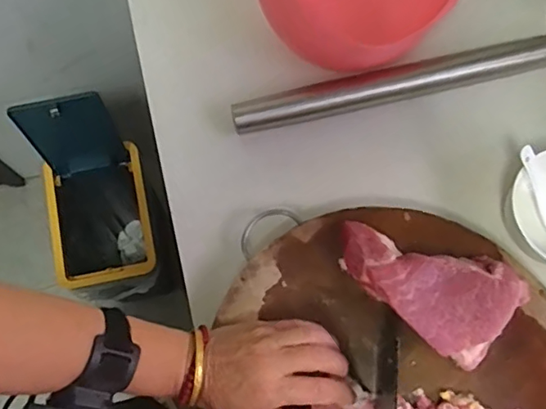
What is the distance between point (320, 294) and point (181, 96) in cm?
26.3

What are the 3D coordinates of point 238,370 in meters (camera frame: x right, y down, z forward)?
(-0.026, 0.126, 0.407)

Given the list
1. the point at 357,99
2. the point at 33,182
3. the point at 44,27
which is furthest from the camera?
the point at 33,182

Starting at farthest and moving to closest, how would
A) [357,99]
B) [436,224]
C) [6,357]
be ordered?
[357,99]
[436,224]
[6,357]

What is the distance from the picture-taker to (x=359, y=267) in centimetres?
46.7

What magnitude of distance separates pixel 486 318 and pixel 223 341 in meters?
0.22

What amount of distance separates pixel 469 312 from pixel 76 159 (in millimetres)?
737

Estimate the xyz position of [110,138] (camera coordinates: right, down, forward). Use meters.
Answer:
(-0.284, -0.115, 0.933)

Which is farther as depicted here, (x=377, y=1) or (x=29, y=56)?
(x=29, y=56)

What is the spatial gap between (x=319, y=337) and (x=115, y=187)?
1.18 meters

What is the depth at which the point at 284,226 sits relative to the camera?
1.702 ft

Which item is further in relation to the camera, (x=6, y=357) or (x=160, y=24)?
(x=160, y=24)

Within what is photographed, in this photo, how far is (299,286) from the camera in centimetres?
48.5

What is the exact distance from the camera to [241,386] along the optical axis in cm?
40.4

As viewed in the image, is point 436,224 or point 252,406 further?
point 436,224

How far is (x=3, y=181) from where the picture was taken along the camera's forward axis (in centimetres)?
134.4

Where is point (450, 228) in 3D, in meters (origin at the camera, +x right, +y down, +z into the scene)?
(0.165, 0.022, 0.503)

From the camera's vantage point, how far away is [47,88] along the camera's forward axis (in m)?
0.99

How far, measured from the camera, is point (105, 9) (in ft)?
2.97

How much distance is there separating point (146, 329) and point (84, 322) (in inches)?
2.18

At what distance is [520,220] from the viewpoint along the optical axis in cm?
55.0

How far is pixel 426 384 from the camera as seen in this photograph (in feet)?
1.52

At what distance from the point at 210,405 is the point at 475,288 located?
0.771 ft
